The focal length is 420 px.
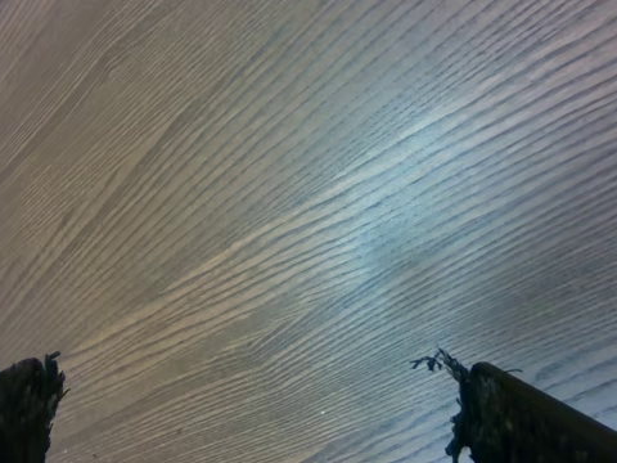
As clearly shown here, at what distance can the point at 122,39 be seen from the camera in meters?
0.36

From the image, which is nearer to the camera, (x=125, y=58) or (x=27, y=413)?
(x=27, y=413)

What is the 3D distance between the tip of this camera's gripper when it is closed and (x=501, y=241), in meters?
0.21

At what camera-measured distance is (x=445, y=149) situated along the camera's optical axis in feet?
0.90

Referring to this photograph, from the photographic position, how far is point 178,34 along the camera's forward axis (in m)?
0.34

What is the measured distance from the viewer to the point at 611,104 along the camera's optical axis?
24.6 centimetres

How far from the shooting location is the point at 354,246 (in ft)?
0.97

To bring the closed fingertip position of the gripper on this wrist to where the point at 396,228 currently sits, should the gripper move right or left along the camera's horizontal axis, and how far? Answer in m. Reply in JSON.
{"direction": "right", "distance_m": 0.068}

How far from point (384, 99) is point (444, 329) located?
156mm

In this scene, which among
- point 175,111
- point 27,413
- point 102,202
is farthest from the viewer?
point 102,202

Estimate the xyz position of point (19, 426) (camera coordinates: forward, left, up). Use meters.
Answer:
(0.075, 0.056, -0.038)

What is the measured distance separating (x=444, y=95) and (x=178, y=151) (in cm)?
20.8

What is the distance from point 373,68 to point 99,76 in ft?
0.83

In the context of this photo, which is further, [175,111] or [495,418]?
[175,111]

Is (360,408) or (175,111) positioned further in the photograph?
(175,111)

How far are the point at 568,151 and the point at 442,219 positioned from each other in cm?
7.7

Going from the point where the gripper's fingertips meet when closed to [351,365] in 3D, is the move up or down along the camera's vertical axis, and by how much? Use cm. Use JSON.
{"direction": "down", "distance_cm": 6.0}

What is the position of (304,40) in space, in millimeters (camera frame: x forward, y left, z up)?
(303, 4, 139)

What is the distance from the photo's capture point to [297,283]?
1.018 feet

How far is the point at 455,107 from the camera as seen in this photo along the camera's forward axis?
272 millimetres

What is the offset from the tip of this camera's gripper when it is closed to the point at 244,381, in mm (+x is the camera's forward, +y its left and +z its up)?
(233, 40, -84)

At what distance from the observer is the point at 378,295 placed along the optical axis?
0.955ft

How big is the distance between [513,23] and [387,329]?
204 mm

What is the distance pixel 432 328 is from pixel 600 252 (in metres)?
0.10

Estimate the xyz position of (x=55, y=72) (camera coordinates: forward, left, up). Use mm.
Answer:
(389, 252, 159)

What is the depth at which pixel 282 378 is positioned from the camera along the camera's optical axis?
31.7 centimetres

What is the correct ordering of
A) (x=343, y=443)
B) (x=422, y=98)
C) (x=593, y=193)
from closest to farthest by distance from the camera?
(x=593, y=193) → (x=422, y=98) → (x=343, y=443)
